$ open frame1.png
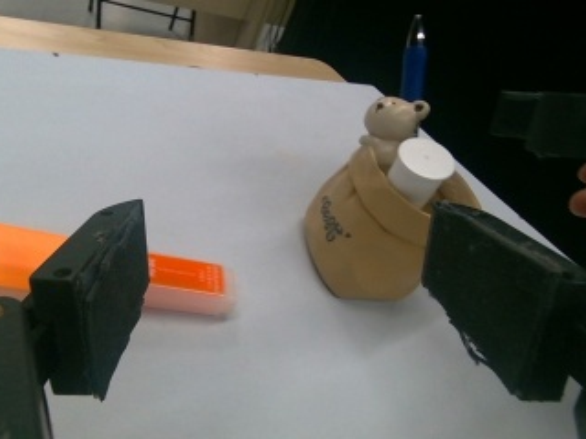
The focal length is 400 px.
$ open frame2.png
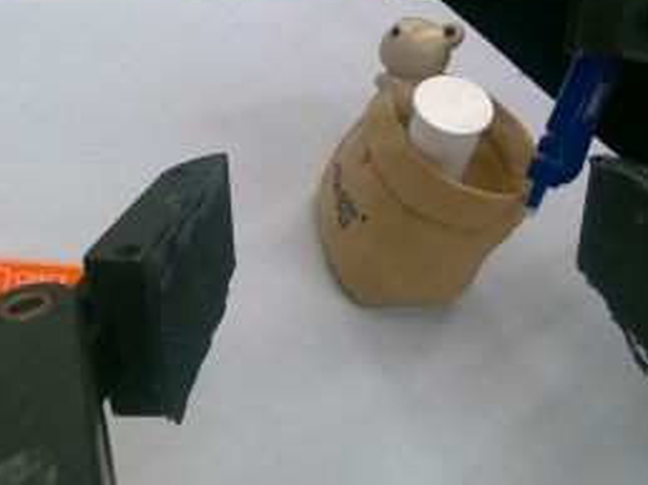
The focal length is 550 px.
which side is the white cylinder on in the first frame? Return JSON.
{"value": "right"}
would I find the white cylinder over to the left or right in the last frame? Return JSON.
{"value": "right"}
